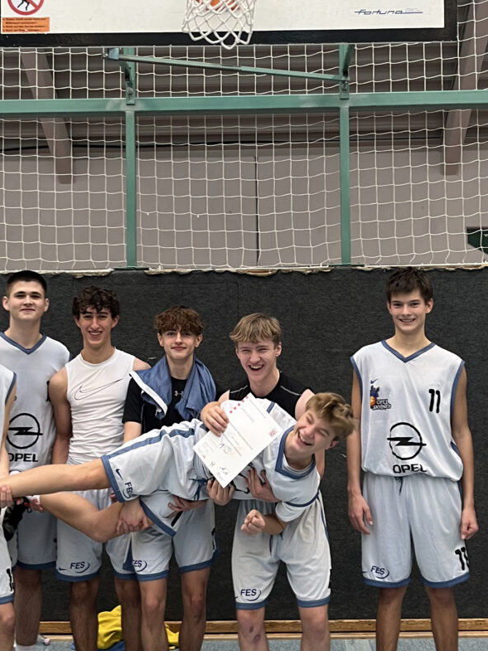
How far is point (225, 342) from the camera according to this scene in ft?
16.2

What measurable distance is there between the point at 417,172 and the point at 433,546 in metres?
6.24

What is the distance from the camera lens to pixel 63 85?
9.76 meters

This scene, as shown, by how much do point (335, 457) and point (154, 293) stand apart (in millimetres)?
1304

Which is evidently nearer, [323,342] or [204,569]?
[204,569]

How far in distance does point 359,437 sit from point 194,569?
0.86 meters

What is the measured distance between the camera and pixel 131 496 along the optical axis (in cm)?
353

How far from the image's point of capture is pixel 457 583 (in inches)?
145

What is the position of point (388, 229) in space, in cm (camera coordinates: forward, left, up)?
(960, -151, 101)

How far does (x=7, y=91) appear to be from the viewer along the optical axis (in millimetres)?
9698

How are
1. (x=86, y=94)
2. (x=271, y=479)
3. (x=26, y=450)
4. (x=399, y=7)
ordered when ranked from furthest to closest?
(x=86, y=94), (x=399, y=7), (x=26, y=450), (x=271, y=479)

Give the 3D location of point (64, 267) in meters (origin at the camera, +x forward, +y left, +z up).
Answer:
(9.15, 1.79, 0.58)

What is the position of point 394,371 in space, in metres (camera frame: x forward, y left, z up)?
(3.80, -0.62, -0.19)

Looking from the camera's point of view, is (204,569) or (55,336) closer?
(204,569)

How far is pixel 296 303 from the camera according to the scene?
4.95 metres

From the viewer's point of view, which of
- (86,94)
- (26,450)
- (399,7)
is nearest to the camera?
(26,450)

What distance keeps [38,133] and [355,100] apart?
5.42 m

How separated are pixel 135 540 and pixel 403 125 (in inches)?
283

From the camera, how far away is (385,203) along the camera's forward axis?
9855 mm

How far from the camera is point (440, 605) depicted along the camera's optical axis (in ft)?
12.2

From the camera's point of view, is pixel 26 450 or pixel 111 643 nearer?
pixel 26 450

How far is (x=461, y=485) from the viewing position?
159 inches

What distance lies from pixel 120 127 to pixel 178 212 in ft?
3.76
